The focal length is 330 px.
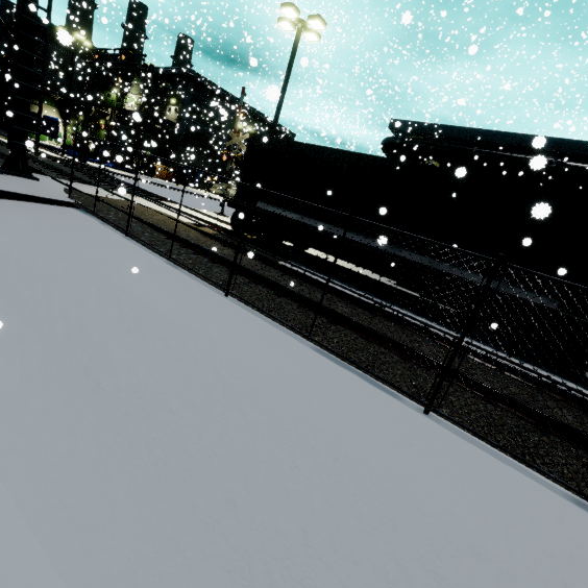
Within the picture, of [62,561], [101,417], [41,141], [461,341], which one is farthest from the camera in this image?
[41,141]

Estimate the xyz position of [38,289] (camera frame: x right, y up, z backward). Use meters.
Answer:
(-3.89, 0.06, -5.05)

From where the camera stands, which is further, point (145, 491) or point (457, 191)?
point (457, 191)

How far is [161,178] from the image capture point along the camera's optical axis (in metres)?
47.0

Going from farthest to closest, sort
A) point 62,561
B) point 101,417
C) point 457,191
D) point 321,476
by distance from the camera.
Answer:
point 457,191 > point 101,417 > point 321,476 > point 62,561

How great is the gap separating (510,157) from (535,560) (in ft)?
83.1

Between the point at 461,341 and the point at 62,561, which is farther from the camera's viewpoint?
the point at 461,341

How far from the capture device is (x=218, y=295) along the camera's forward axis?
21.6ft

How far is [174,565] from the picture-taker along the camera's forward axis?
7.03ft

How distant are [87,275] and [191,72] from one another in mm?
51120

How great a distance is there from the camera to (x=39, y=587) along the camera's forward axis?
146cm

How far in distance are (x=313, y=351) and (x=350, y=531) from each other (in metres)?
2.95

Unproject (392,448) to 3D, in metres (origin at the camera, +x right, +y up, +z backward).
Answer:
(1.04, -1.64, -3.49)

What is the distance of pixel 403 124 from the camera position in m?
26.4

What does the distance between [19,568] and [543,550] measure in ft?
12.1

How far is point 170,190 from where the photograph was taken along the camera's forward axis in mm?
33819

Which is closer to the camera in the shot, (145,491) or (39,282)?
(145,491)

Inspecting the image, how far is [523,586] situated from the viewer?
238cm

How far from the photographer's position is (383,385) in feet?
16.2

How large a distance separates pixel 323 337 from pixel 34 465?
424 centimetres

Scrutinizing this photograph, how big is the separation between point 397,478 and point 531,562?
110 cm

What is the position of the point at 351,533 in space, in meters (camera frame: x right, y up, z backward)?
(0.44, -1.82, -2.50)

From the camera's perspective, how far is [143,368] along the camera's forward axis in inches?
150
